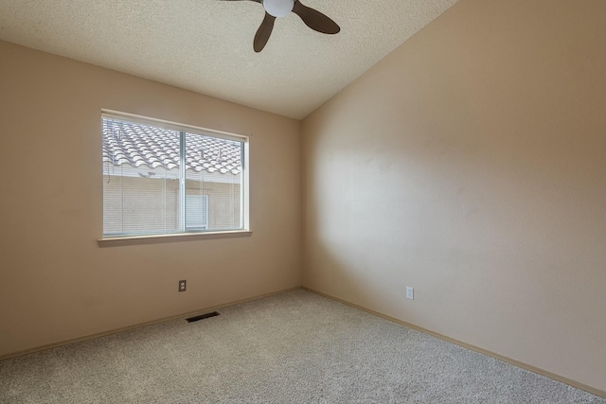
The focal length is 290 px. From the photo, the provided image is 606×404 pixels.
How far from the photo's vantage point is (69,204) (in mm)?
2395

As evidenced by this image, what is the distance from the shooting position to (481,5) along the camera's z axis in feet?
7.47

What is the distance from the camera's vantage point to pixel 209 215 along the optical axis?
3.30 metres

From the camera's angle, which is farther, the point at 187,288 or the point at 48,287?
the point at 187,288

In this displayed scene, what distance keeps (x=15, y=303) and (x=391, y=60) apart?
148 inches

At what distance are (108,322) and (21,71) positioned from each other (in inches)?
82.8

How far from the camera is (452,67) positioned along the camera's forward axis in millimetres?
2469

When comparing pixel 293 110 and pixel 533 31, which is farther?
pixel 293 110

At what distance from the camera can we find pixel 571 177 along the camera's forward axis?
1896 millimetres

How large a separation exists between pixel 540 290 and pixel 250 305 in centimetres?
266

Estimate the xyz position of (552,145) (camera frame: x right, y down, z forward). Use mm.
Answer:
(1670, -380, 1969)

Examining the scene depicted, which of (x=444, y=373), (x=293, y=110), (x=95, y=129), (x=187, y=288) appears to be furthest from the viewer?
(x=293, y=110)

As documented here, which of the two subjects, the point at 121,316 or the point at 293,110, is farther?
the point at 293,110

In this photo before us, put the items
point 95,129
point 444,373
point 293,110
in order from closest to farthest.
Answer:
point 444,373, point 95,129, point 293,110

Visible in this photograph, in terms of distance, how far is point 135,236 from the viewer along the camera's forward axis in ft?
9.06

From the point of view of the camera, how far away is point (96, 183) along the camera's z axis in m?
2.51

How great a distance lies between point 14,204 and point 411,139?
326cm

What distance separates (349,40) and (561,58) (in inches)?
61.0

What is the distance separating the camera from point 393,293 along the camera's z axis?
2910 mm

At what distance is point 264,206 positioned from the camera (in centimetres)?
368

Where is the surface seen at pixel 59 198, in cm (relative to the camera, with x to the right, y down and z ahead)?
(-195, -3, 235)

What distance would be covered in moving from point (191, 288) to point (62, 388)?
130cm

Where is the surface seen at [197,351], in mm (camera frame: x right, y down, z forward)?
(-821, 1164, 2289)
